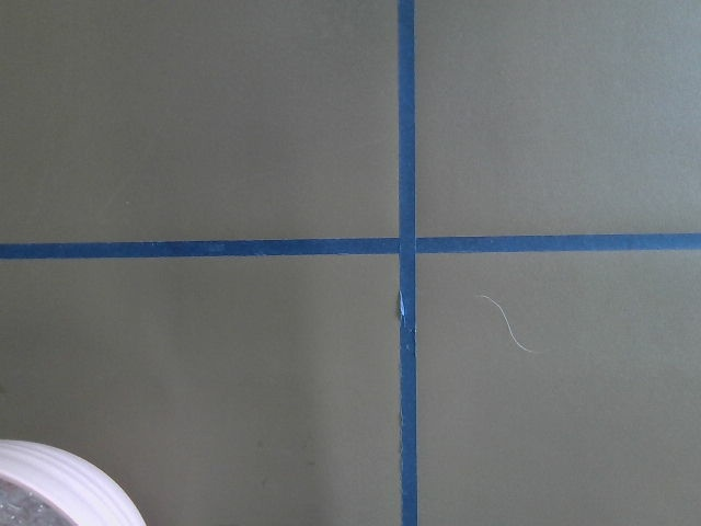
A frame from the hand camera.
Tell me the distance between the camera and the spot at pixel (622, 207). No need to be exact. Use a full sentence.
The image puts the spot at pixel (622, 207) at a depth of 313 mm.
How far is the spot at pixel (529, 68) from me, looking through this camera? No need to be exact. Use a full sentence.
Looking through the camera, the spot at pixel (529, 68) is about 311 mm away.
Estimate, in the real 3D scene, the distance from the spot at pixel (622, 207) to the spot at pixel (521, 450). No need to be exact. Use a full sentence.
The direct distance between the spot at pixel (622, 207) and the spot at pixel (521, 450) works out to 165 mm.
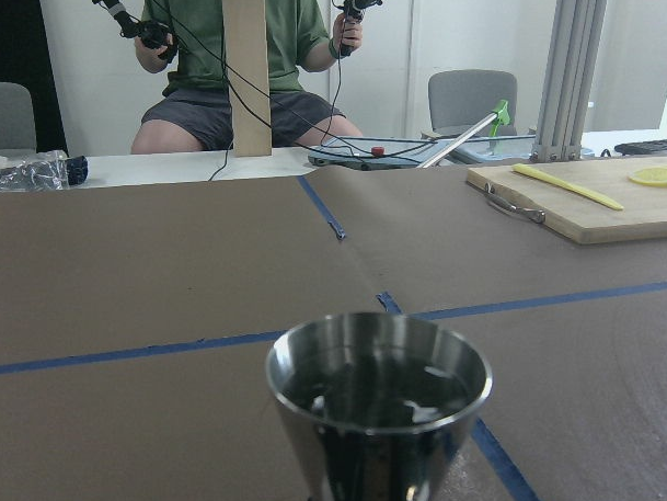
Tell me the distance between the camera and the spot at pixel (502, 407). No need to be exact. Use a full sentence.
The image puts the spot at pixel (502, 407) at a depth of 272 mm.
How far is the spot at pixel (430, 102) from me, looking through this camera? No need to be exact. Use a full sentence.
Looking through the camera, the spot at pixel (430, 102) is about 2373 mm away.
Estimate, in the real 3D scene, the distance from the spot at pixel (175, 95) to the spot at pixel (583, 350). No need to be exact. Use a full sentence.
The direct distance between the spot at pixel (175, 95) and the spot at pixel (583, 350) works out to 1470 mm.
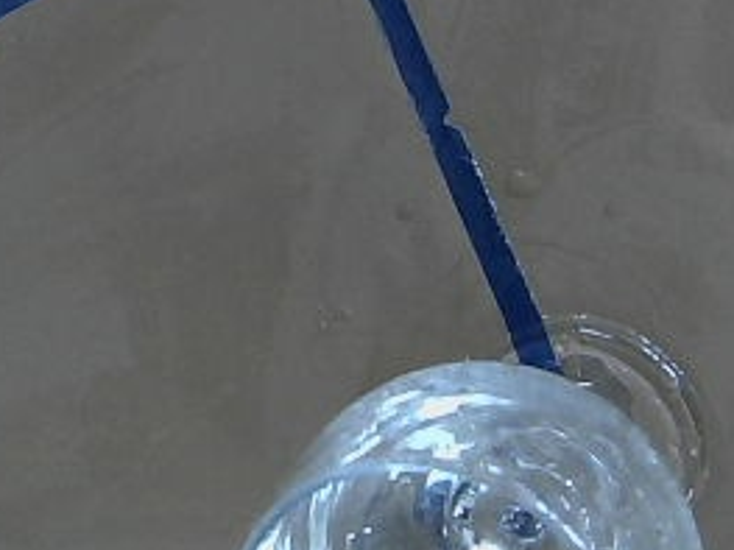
Tell me the distance between the camera and the spot at pixel (517, 43). No need to be exact. Use a full sentence.
The image puts the spot at pixel (517, 43) at a depth of 384 mm.
How far is the spot at pixel (101, 436) from me, looking through this camera? No need to be exact. Use a full sentence.
Looking through the camera, the spot at pixel (101, 436) is about 427 mm away.
Estimate, in the real 3D scene, the distance from the spot at pixel (517, 43) to the spot at pixel (682, 171). No need to be exact. Use a full sentence.
The direct distance between the spot at pixel (517, 43) and the spot at pixel (682, 171) works out to 60 mm.
